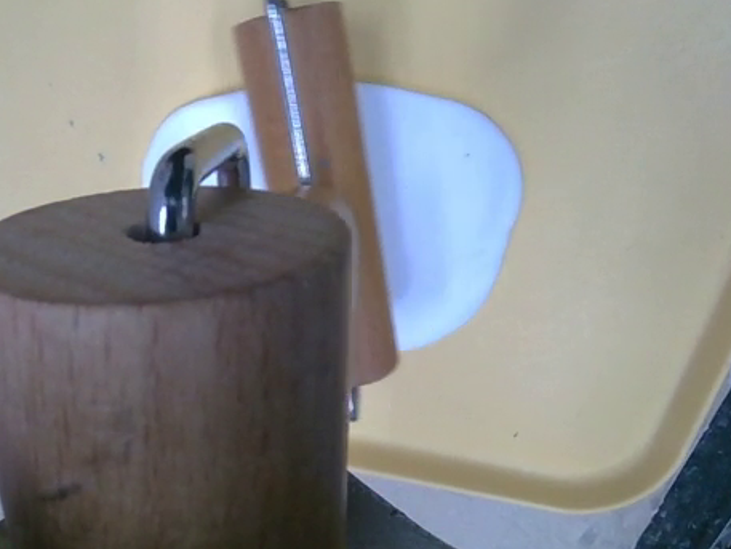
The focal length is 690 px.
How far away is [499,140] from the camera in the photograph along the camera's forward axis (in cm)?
22.4

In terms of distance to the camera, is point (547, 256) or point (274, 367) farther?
point (547, 256)

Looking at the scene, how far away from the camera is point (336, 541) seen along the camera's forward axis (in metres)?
0.073

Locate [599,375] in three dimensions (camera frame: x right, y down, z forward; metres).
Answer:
(0.081, 0.036, 0.257)

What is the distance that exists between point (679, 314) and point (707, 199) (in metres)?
0.040

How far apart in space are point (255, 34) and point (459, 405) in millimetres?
150

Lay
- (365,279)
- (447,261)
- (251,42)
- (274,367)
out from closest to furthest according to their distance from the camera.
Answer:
1. (274,367)
2. (251,42)
3. (365,279)
4. (447,261)

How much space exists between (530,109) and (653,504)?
0.535 feet

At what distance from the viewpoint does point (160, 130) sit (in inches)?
8.75

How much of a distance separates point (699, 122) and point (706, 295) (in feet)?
0.189

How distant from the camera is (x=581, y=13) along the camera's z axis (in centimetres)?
21.2

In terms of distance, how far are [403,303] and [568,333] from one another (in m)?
0.058

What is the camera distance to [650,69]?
0.218 m

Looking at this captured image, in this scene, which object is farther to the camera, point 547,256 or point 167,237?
point 547,256

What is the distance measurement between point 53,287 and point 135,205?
21 mm

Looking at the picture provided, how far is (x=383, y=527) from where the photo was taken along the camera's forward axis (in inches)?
3.42

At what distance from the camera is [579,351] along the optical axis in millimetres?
253

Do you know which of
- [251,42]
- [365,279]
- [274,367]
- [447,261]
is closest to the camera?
[274,367]

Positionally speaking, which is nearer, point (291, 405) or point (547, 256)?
point (291, 405)

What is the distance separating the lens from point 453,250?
0.237 m

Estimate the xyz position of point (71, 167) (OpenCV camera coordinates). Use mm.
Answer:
(-102, -37, 228)

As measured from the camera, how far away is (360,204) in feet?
0.691

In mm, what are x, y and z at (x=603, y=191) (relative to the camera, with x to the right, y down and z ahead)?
(74, -26, 232)
